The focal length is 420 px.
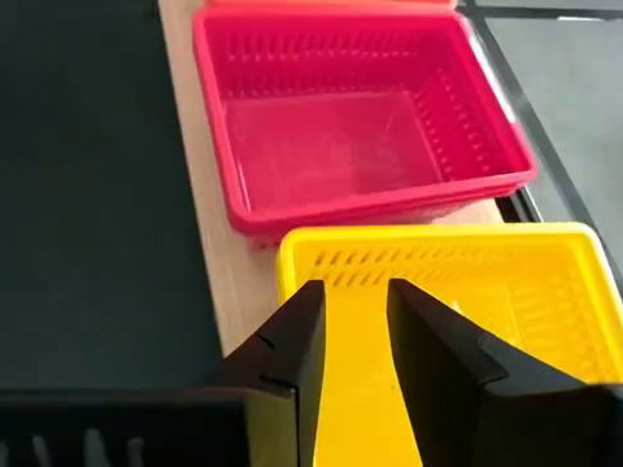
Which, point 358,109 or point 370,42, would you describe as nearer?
point 370,42

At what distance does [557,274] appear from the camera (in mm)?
203

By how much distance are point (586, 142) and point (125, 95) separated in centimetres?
182.9

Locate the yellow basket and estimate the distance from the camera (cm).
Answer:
(523, 299), 22.0 cm

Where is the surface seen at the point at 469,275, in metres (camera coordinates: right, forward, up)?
(0.082, 0.216, -0.022)

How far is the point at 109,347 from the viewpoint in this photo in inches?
9.26

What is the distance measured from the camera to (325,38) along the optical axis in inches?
8.97

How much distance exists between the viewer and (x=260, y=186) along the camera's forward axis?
23.5 cm

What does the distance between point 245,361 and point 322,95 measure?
0.740ft

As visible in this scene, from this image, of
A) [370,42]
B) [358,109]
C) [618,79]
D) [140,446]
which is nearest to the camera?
[140,446]

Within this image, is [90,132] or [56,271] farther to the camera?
[90,132]

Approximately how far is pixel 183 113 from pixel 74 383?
16.1 cm

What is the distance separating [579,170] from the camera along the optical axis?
156.5 centimetres

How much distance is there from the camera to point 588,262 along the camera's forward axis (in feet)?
0.63

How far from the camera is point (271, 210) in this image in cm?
16.6

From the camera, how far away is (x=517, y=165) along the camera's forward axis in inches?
8.22

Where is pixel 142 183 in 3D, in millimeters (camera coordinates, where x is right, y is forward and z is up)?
(-109, 277, 32)

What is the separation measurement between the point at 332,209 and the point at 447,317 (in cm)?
9.5
